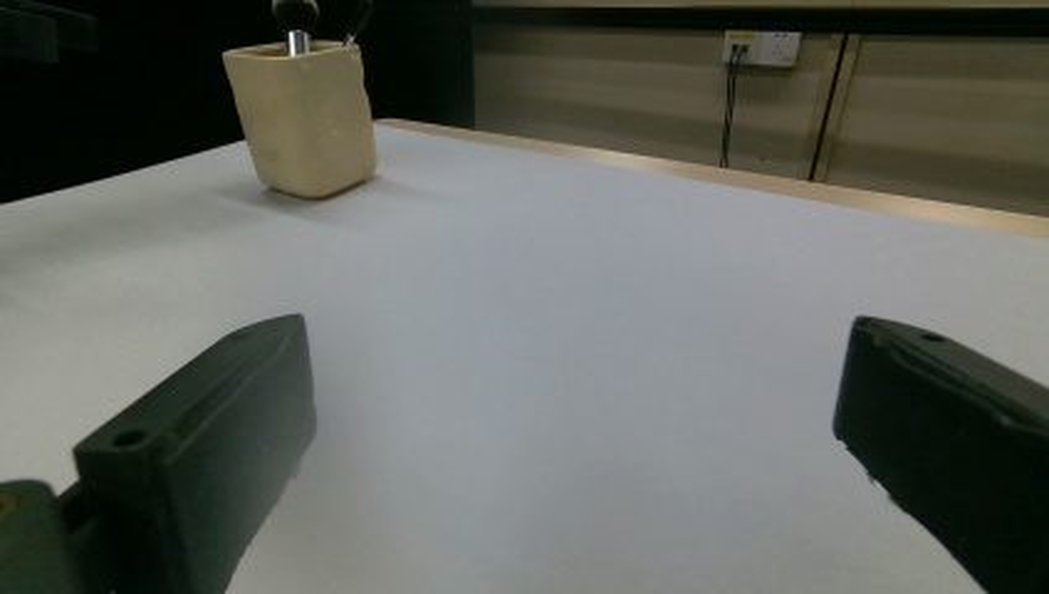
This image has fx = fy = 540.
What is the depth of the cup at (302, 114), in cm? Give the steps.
Physical size ≈ 9.9 cm
Edges: (292, 59), (317, 195)
Size in pixels = sqrt((317 - 292)^2 + (195 - 59)^2) = 138 px
Depth = focal length * physical size / size in pixels = 540 * 9.9 / 138 = 38.7 cm
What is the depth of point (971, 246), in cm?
32.3
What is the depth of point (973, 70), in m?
1.145
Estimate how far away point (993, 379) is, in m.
0.066
